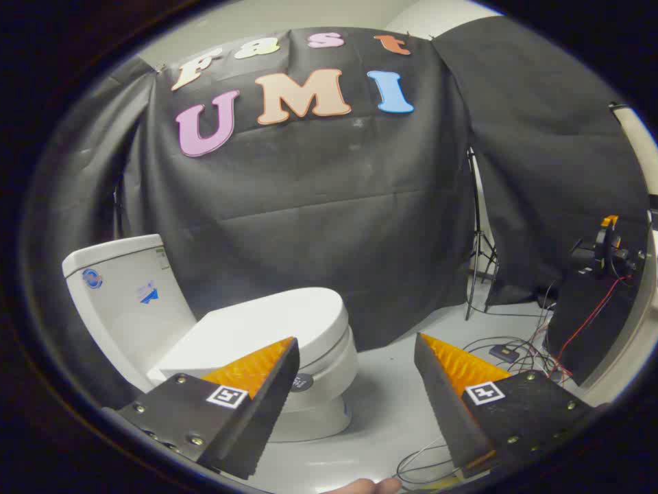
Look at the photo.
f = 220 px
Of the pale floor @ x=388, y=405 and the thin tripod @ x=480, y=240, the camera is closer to the pale floor.
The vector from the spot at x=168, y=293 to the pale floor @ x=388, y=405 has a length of 0.79 m.
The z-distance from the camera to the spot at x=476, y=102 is 0.66 m.
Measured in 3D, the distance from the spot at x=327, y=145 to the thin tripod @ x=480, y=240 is 0.88 m.
